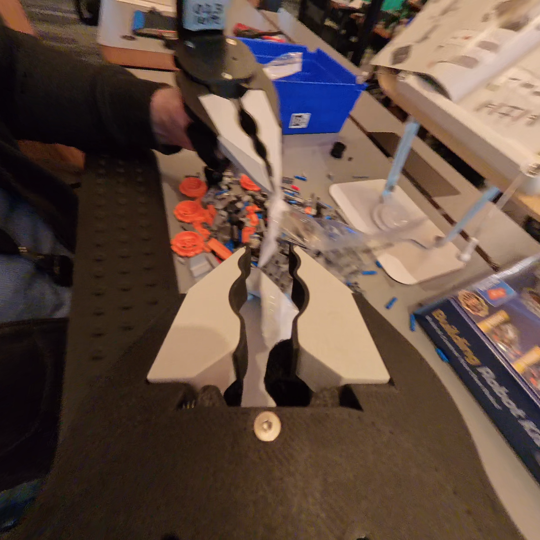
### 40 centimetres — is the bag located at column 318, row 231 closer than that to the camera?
yes

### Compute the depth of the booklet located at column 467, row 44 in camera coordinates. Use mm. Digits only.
245

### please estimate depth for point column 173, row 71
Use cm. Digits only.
58.0

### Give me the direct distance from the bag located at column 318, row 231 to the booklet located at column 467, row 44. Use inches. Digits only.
10.4

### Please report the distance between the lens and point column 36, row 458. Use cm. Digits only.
20.6

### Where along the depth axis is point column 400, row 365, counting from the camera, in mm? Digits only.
66

